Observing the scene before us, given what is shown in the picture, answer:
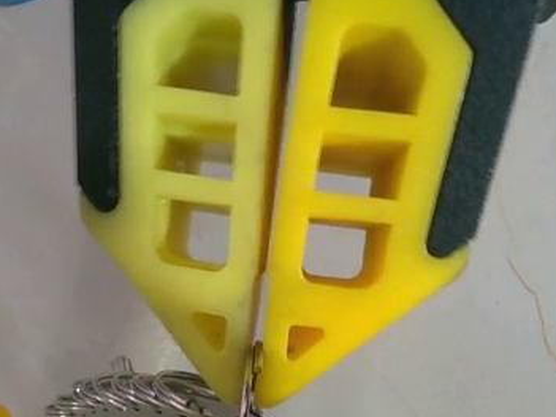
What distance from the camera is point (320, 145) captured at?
7.7 cm

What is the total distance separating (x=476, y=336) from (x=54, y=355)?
0.182m

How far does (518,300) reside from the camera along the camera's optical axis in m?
0.231

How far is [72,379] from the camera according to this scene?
0.268 meters

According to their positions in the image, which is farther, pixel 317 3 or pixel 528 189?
pixel 528 189

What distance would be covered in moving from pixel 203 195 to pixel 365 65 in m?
0.026

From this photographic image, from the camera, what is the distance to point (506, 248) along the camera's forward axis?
0.800 ft

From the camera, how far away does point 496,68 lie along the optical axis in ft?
0.244

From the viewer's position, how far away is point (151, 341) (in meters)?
0.267

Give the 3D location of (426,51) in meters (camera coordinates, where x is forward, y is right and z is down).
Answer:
(0.074, 0.017, -0.018)

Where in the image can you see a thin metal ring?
(244,405)

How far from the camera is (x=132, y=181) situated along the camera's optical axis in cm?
8.0

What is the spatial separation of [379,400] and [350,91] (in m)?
0.164

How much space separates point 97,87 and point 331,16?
30mm

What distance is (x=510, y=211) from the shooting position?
0.251 m

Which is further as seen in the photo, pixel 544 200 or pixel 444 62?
pixel 544 200

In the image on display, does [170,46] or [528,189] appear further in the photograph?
[528,189]

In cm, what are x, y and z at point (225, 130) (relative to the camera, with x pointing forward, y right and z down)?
(8.0, -0.7, -1.0)
